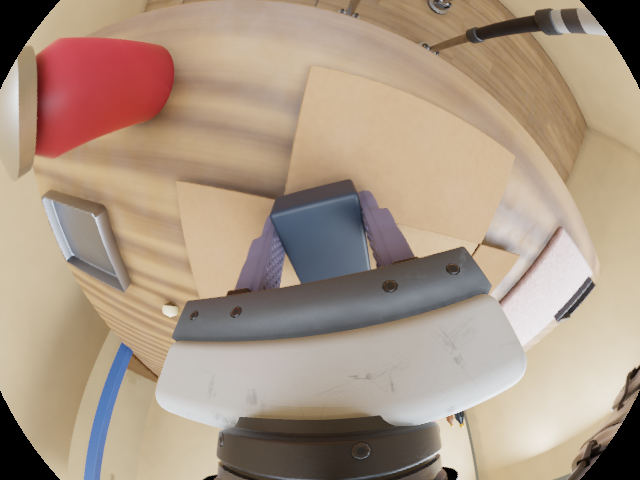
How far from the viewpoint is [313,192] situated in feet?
0.422

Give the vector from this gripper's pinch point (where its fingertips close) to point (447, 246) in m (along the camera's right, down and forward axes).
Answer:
(0.124, 0.025, 0.031)

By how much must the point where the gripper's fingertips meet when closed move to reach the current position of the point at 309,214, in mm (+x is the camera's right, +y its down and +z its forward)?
(-6, 4, -31)

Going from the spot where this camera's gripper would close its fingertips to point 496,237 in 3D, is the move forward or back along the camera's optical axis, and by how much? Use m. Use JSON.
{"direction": "forward", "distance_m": 0.042}

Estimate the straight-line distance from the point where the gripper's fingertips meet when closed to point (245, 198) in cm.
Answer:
5.8

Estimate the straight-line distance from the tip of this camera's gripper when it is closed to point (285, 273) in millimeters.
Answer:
76

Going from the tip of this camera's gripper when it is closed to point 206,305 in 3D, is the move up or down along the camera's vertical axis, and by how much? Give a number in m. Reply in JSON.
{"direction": "down", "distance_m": 0.044}

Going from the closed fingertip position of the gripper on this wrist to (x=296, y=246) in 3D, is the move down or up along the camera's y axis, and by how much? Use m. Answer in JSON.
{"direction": "down", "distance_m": 0.023}

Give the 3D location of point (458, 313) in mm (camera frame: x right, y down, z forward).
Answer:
(35, 19, 44)

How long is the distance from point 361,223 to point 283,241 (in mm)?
49

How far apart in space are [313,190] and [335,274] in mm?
61

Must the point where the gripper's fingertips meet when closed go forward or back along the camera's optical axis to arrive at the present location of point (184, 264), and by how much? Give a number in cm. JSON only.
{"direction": "forward", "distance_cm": 5.9}

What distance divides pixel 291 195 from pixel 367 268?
7.3cm

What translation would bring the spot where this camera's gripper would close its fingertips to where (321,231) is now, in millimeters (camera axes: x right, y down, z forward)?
(0, 14, -23)

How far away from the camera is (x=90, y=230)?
17.3 centimetres

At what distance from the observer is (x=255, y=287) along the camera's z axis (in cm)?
9.3

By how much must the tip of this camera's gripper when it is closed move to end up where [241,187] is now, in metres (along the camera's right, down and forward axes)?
(-0.064, -0.023, 0.009)

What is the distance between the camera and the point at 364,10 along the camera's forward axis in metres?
0.463

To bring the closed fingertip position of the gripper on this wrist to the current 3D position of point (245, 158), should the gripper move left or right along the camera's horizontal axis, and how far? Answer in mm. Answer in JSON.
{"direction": "left", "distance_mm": 57}

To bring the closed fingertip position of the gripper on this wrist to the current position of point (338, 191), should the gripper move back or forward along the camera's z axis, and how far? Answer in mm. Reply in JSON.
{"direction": "back", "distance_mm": 31}
